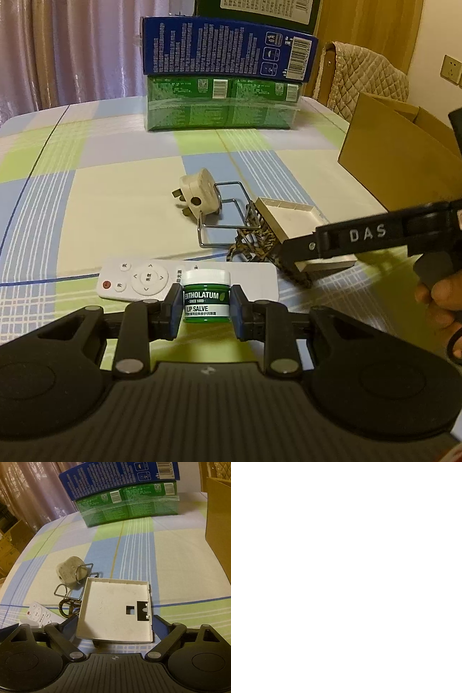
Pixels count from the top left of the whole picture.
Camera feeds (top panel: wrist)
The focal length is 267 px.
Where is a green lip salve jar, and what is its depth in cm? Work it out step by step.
Location: (206, 296)
Edges: (205, 269), (205, 322)
Apparent size = 322 - 269 = 53 px
Actual size ~ 2.9 cm
Distance from the camera = focal length * actual size / apparent size = 267 * 2.9 / 53 = 14.6 cm
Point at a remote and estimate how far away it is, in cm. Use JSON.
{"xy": [142, 279], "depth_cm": 20.3}
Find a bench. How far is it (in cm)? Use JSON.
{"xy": [100, 198], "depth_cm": 28.0}
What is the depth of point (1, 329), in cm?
15.9
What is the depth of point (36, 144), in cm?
35.9
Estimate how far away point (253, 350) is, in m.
0.18
